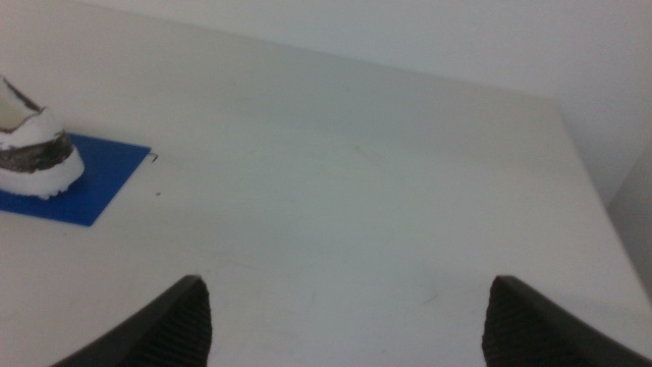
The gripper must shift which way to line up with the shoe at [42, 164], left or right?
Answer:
left
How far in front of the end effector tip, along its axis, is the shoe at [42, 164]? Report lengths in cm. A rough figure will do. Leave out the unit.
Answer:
20
